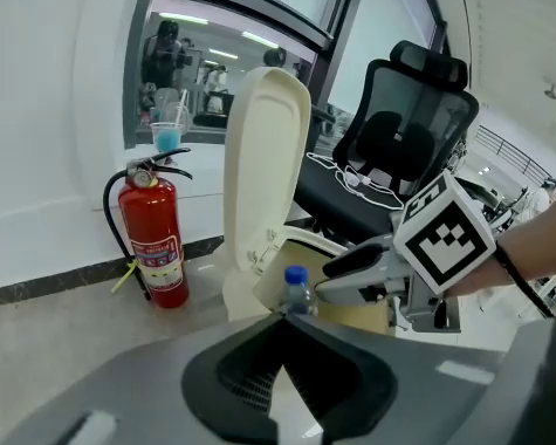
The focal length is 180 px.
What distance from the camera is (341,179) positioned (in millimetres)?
556

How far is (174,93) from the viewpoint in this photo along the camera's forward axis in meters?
0.584

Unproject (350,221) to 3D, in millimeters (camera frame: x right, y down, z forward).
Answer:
(173, -2, 403)

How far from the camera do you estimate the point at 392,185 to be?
75.5 centimetres

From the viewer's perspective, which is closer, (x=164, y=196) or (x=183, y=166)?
(x=164, y=196)

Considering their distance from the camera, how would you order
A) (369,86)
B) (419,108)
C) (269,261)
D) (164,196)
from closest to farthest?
(269,261) < (164,196) < (419,108) < (369,86)

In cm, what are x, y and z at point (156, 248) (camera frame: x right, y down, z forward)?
(-27.9, 5.9, 35.6)

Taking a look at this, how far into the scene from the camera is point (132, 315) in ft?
1.314

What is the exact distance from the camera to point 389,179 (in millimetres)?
758

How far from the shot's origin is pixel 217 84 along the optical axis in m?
0.663

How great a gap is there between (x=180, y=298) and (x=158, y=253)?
0.668ft

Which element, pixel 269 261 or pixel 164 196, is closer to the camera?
pixel 269 261

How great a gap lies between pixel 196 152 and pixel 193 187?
7.23 inches

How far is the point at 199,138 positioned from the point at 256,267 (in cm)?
71.1

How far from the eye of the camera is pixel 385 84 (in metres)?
0.609

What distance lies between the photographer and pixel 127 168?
28.3 centimetres

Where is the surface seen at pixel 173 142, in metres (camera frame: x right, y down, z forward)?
(-0.295, -0.229, 0.437)

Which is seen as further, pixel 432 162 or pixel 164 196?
pixel 432 162

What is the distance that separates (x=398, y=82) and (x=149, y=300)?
129.0 cm

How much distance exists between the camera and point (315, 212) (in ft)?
1.458

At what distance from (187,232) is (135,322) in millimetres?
349

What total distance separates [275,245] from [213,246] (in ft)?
1.656

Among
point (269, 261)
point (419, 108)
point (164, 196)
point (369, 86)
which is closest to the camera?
point (269, 261)
